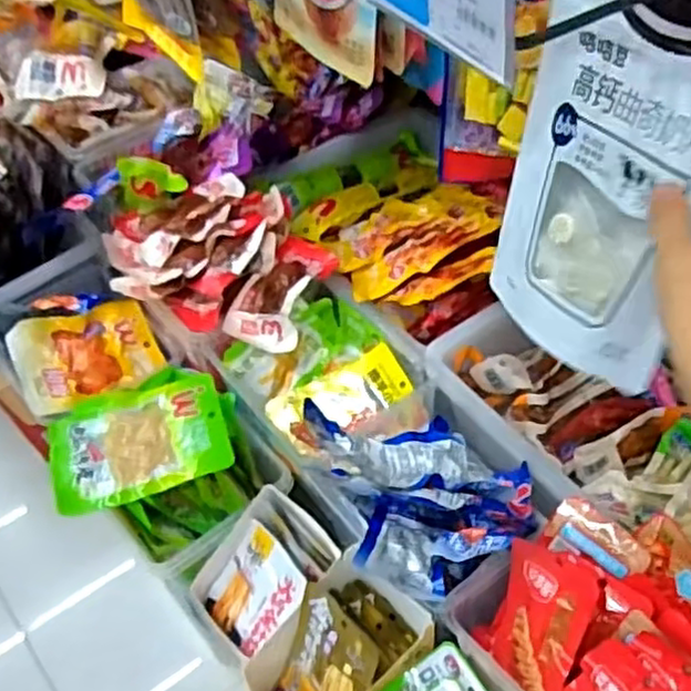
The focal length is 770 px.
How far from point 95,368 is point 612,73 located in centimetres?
57.9

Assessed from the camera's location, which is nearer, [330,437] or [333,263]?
[330,437]

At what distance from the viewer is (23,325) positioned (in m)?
0.84

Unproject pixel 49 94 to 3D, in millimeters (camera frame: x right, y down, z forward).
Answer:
(-360, -299, 1078)

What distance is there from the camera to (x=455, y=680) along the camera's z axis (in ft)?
1.88

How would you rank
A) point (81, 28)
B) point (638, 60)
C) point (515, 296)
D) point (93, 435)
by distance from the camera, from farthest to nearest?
point (81, 28)
point (93, 435)
point (515, 296)
point (638, 60)

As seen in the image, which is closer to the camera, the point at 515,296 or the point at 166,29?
the point at 515,296

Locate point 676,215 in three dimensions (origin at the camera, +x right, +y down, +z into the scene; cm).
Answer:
(18.0, -6.9, 41.3)

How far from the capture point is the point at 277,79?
1.17 meters

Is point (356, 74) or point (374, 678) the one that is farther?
point (356, 74)

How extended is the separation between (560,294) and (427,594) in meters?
0.24

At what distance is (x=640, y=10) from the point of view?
430 millimetres

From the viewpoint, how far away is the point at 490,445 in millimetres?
688

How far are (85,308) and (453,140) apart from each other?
425 millimetres

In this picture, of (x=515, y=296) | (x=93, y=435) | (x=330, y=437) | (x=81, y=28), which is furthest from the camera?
(x=81, y=28)

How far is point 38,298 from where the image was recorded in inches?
35.83

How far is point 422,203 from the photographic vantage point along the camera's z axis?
0.90 meters

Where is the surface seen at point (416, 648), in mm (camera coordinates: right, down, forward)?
(57, 246, 588)

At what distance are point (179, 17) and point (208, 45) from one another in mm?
34

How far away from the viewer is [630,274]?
479mm

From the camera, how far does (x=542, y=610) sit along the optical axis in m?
0.53

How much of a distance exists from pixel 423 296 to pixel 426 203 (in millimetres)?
180

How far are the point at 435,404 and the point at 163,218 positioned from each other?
1.189ft
